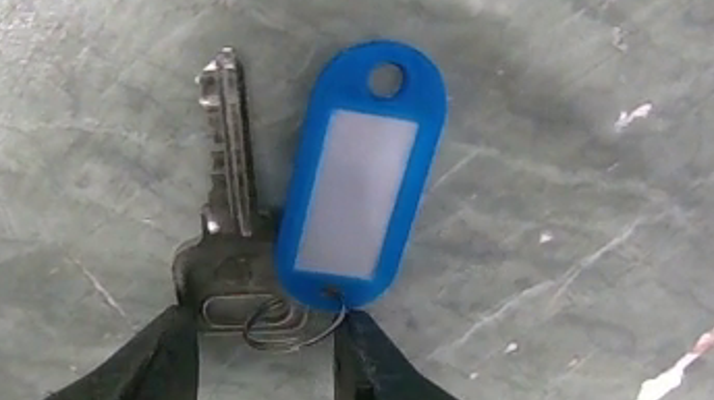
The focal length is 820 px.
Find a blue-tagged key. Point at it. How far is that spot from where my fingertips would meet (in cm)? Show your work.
Where the fingertips would meet: pixel (280, 316), depth ≈ 14.9 cm
Blue-tagged key: pixel (372, 127), depth ≈ 13.1 cm
Ahead = object depth - fingertip depth = 13.1 - 14.9 = -1.8 cm
Right of the fingertips ≈ 1.5 cm
Down from the fingertips ≈ -3.2 cm
Total distance = √(ahead² + right² + down²) = √((-1.8)² + 1.5² + (-3.2)²) = 4.0 cm
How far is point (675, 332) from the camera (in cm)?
15.8
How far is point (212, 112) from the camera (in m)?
0.131
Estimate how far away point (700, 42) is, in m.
0.128
